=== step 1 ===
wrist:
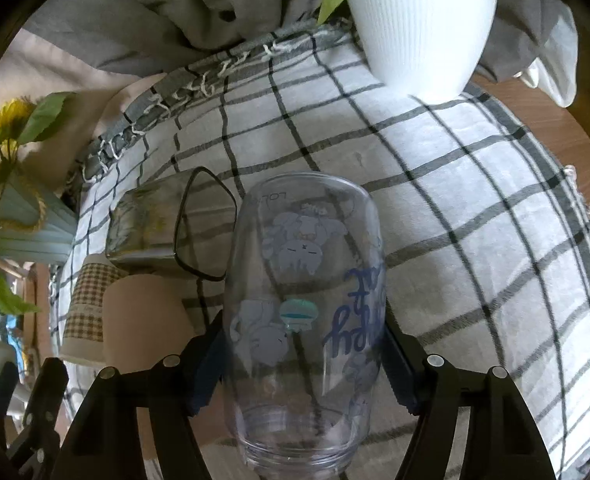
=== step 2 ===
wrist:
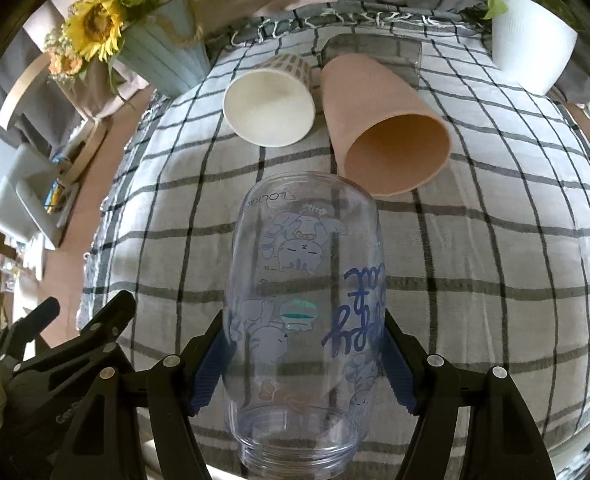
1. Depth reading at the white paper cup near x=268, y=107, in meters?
About 0.166 m.
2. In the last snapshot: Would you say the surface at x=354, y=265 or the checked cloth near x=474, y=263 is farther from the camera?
The checked cloth near x=474, y=263.
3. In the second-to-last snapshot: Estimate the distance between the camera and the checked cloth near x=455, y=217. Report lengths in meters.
About 0.133 m.
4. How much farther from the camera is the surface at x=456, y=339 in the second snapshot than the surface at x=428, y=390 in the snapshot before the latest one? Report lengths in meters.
0.054 m.
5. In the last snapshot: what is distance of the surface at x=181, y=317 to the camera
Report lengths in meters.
About 0.165 m.
